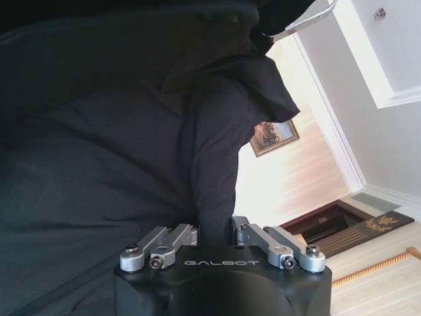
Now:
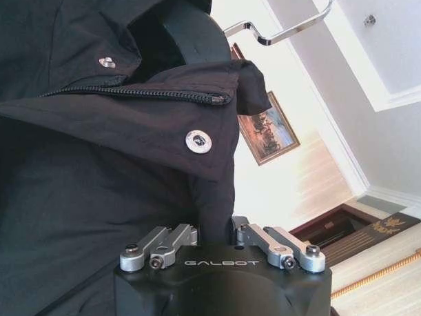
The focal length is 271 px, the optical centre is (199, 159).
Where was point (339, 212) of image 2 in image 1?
[333, 207]
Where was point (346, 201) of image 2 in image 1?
[341, 197]
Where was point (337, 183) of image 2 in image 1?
[334, 178]
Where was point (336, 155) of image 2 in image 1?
[335, 151]
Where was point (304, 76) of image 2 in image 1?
[309, 68]
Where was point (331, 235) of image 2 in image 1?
[324, 230]
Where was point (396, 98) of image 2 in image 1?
[400, 96]
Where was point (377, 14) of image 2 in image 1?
[387, 7]
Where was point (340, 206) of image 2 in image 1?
[335, 202]
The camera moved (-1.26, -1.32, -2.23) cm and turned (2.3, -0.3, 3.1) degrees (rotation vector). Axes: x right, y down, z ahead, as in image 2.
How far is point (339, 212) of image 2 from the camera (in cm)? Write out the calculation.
In image 1: (333, 207)
Lens distortion: small
Corrected for the turn = (333, 207) rotated by (-2.3, 0.3, -3.1) degrees = (338, 211)
Parallax in x = 338 − 339 = -1 px, too small to triangulate
Depth by eye ≈ 344.6 cm
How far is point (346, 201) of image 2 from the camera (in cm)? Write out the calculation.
In image 1: (341, 197)
Lens distortion: small
Corrected for the turn = (341, 197) rotated by (-2.3, 0.3, -3.1) degrees = (346, 200)
Parallax in y = 200 − 201 = -1 px, too small to triangulate
Depth by eye ≈ 354.8 cm
